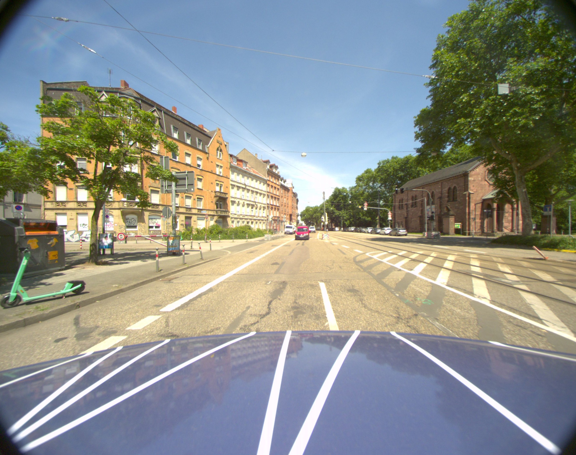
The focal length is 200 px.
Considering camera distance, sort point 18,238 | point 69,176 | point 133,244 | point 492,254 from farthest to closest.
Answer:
point 133,244 > point 492,254 > point 69,176 > point 18,238

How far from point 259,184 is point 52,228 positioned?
46.4m

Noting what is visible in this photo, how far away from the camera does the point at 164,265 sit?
915 cm

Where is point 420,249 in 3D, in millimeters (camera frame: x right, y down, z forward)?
(8104, 1231, 12503)

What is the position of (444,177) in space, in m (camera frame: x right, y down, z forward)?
(26.52, -8.89, 34.47)

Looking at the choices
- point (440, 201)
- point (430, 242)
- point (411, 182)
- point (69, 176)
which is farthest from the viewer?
point (411, 182)

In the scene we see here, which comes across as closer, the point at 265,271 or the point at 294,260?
the point at 265,271

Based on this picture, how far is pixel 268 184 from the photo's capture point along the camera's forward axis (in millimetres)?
56004

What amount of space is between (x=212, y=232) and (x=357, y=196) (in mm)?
60218

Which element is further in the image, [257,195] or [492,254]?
[257,195]

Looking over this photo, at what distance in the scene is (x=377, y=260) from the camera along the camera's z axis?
9.01 meters

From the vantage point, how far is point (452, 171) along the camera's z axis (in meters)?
33.5

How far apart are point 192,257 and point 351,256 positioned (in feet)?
28.8

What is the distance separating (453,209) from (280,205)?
141 ft

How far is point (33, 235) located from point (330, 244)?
15.2 metres

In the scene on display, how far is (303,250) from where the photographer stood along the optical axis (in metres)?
12.9

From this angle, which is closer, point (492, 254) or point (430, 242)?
point (492, 254)

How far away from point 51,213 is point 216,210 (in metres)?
20.0

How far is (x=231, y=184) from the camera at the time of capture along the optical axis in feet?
137

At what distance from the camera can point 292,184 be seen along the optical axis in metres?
73.1

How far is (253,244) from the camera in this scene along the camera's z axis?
66.1 feet

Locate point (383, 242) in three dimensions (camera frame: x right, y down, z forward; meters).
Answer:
(8.42, 1.13, 18.16)

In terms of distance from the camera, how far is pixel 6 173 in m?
6.86
